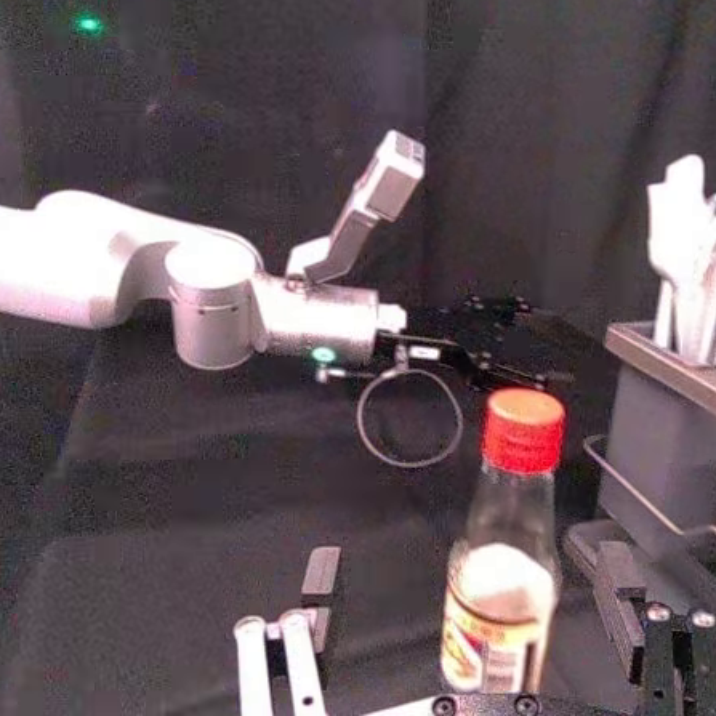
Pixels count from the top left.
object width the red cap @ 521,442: 3cm
